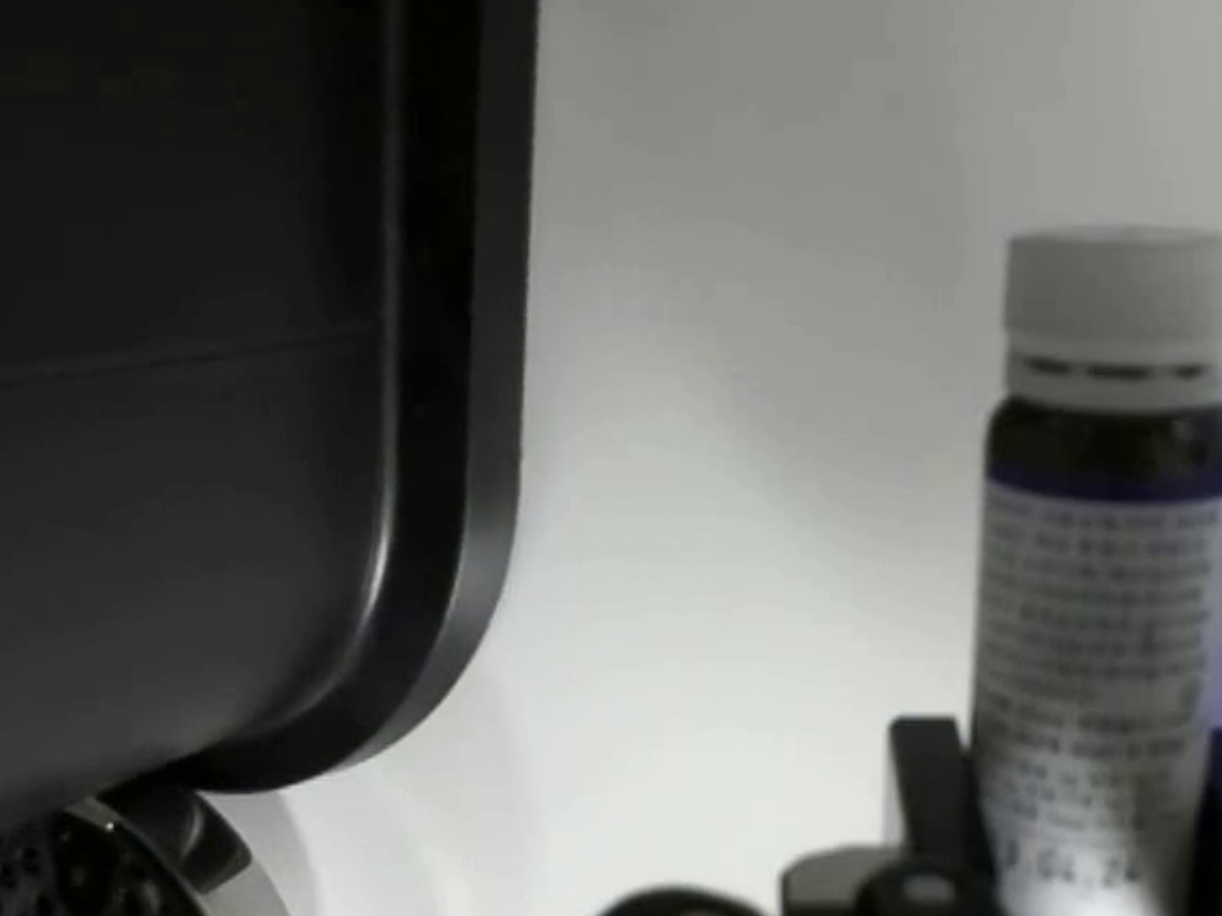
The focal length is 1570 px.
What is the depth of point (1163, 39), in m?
0.195
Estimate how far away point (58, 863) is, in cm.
28.2
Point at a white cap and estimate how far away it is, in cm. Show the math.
Position in the image: (1131, 296)
Edges: (1129, 227), (1129, 409)
Size in pixels = 409 - 227 = 182 px
True size: about 1.5 cm
Distance from the camera = focal length * true size / size in pixels = 1570 * 1.5 / 182 = 12.9 cm
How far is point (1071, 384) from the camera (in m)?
0.138
